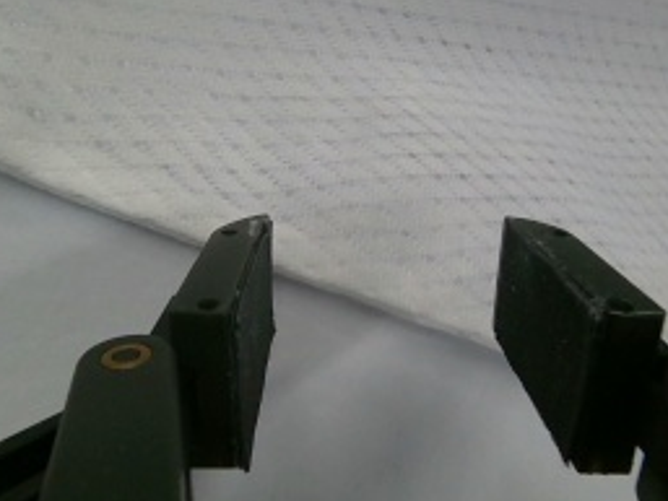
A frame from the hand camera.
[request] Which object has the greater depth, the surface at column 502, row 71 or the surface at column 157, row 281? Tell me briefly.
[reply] The surface at column 502, row 71 is the more distant one.
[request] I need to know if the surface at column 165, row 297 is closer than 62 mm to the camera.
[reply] nope
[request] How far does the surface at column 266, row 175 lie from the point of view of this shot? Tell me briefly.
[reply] About 133 mm from the camera.
